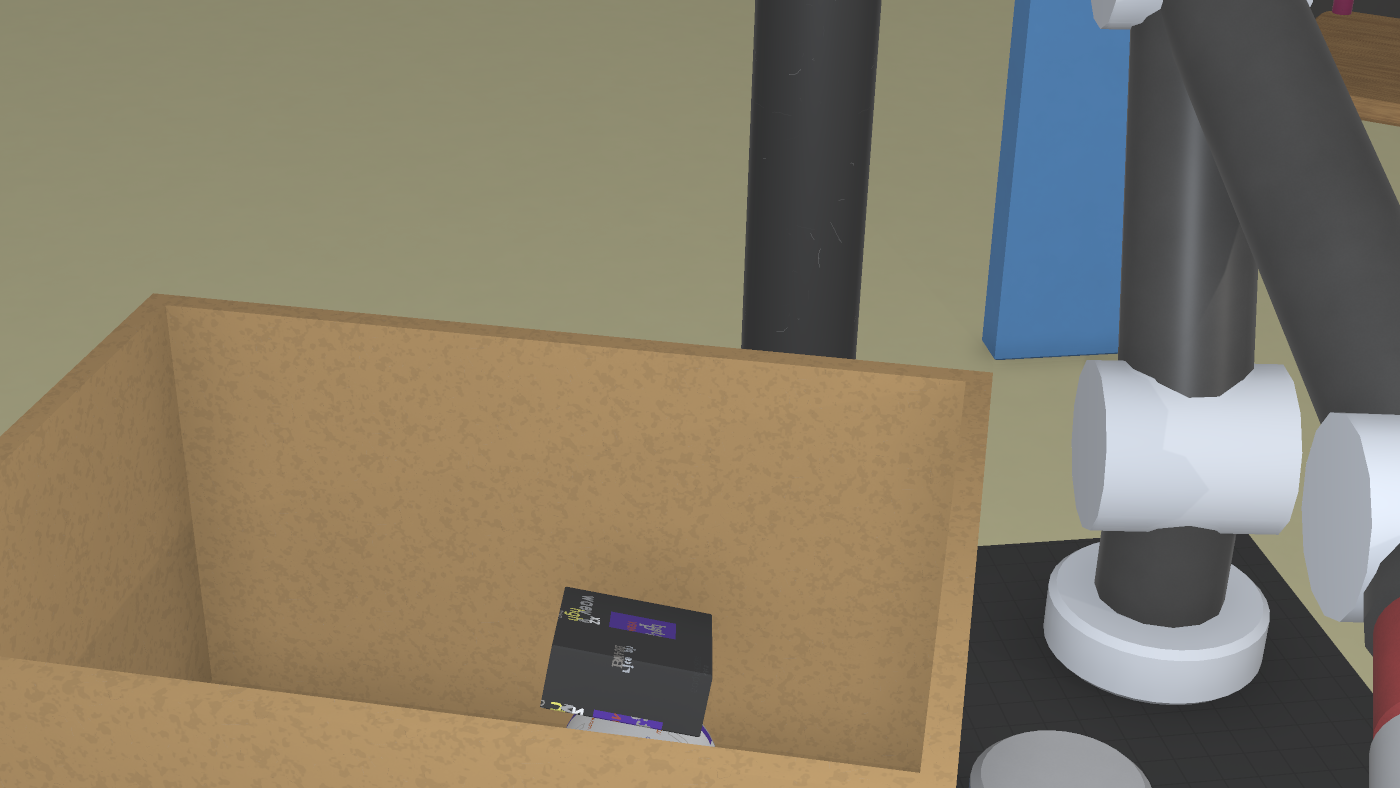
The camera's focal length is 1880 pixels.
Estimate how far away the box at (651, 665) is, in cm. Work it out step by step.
Physical size ≈ 7.1 cm
Endpoints: (552, 646), (712, 677)
Size in the image = √((712 − 552)² + (677 − 646)²) = 163 px
Depth = focal length × physical size / size in the image = 1880 × 7.1 / 163 = 81.9 cm
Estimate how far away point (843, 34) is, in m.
0.834
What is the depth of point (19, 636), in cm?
78.1
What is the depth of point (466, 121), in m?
3.661
